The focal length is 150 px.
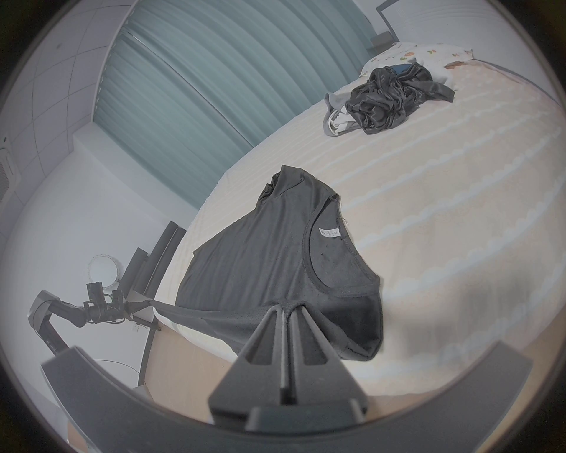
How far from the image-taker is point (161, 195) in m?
2.052

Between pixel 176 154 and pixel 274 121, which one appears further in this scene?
pixel 176 154

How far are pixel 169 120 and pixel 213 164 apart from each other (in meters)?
0.814

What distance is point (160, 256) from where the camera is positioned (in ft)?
6.010

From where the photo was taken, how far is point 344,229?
0.718ft

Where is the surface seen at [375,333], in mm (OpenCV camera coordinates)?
(92, 106, 119)

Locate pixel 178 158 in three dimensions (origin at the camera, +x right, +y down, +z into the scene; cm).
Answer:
(-145.3, -94.2, 175.9)

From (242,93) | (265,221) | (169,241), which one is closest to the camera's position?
(265,221)

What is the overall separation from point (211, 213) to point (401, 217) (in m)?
0.868

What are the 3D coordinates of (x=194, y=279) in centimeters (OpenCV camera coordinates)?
(-30.0, 17.9, 45.8)

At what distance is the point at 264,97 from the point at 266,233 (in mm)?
1544

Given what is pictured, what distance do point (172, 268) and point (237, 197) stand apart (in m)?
0.611

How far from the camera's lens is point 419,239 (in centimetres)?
14.2

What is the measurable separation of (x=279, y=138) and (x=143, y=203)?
7.541ft

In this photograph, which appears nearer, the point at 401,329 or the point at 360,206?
the point at 401,329

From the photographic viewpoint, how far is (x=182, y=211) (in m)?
2.323

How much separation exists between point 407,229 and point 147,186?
2932mm

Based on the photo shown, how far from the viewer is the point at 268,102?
4.081ft

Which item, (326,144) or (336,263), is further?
(326,144)

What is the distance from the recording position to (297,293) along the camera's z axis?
0.668ft

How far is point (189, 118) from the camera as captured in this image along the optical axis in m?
1.358

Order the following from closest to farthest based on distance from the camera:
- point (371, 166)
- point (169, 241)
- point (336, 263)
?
point (336, 263)
point (371, 166)
point (169, 241)

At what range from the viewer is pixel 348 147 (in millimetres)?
341
